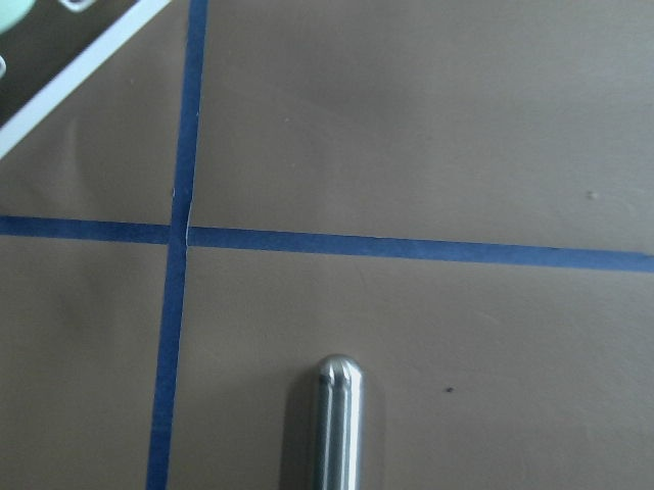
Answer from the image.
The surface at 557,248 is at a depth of 0.237m.
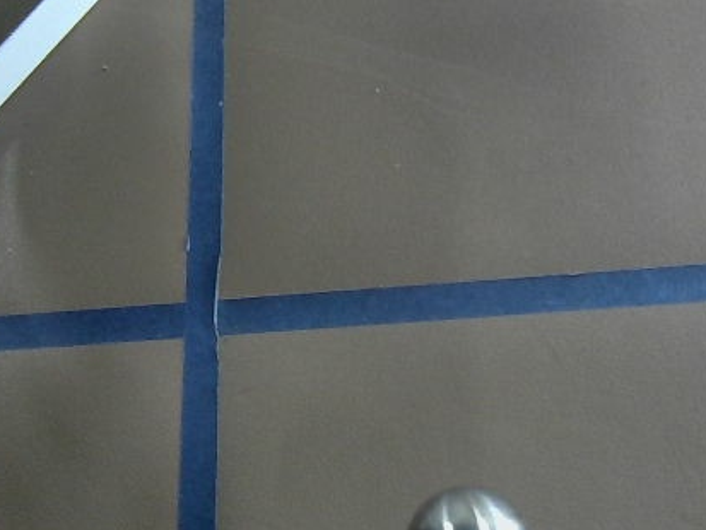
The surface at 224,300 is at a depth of 0.218m.
